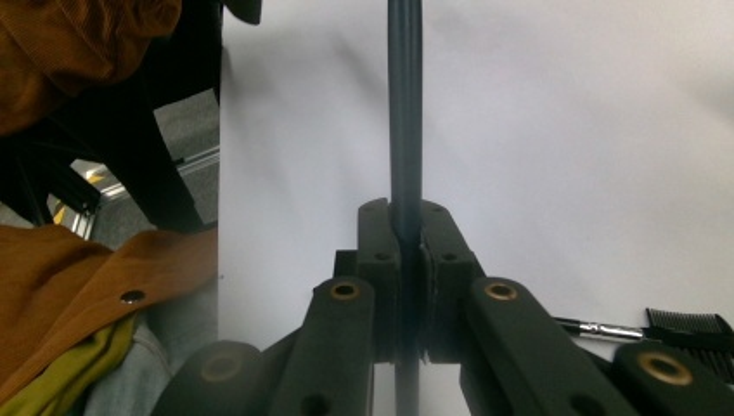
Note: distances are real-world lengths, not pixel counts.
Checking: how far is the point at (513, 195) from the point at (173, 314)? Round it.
26cm
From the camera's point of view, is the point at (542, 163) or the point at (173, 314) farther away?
The point at (173, 314)
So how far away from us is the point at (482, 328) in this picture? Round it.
6cm
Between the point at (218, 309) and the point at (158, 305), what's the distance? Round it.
14cm
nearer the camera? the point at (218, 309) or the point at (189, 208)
The point at (218, 309)
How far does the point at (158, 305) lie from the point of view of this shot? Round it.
29cm
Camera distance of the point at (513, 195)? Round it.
19cm
